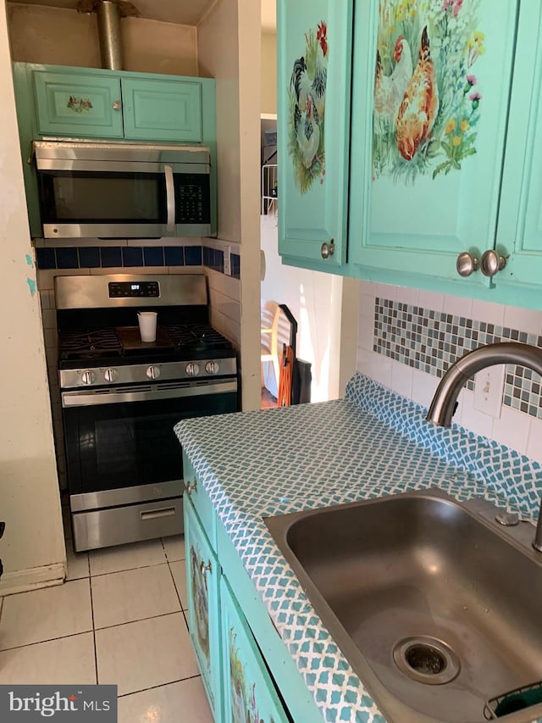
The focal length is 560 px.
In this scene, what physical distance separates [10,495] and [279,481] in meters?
1.43

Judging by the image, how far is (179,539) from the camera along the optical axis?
2750mm

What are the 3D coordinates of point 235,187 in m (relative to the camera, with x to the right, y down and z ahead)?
(-0.15, -0.76, 2.44)

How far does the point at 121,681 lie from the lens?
1.90 m

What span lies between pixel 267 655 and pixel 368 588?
276 millimetres

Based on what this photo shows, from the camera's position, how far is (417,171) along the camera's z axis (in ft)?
3.29

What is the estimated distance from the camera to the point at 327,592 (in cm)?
119

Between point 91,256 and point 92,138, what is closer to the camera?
point 92,138

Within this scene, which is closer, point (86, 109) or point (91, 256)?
point (86, 109)

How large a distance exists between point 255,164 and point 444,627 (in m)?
1.91

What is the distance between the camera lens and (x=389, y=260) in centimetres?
111

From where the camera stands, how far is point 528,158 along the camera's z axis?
2.56 feet

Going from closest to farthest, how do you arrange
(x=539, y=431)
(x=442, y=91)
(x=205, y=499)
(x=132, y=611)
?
(x=442, y=91) → (x=539, y=431) → (x=205, y=499) → (x=132, y=611)

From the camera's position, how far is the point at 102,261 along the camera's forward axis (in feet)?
9.70

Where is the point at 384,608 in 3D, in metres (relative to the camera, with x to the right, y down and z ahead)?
(0.24, 0.51, 1.17)

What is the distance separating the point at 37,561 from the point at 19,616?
22cm

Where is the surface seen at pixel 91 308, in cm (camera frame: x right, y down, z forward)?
(-93, -27, 291)

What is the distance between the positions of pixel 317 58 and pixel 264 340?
345 centimetres

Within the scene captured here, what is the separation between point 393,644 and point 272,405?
365cm

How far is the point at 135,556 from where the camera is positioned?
103 inches

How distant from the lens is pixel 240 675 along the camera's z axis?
1.24 meters

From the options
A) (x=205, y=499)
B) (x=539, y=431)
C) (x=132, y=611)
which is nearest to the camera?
(x=539, y=431)
